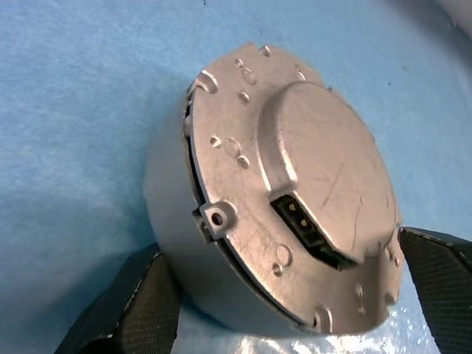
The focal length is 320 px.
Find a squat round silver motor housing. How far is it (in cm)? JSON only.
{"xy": [272, 205], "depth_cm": 8.4}
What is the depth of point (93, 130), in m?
0.10
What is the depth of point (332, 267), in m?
0.09
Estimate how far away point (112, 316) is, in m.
0.06
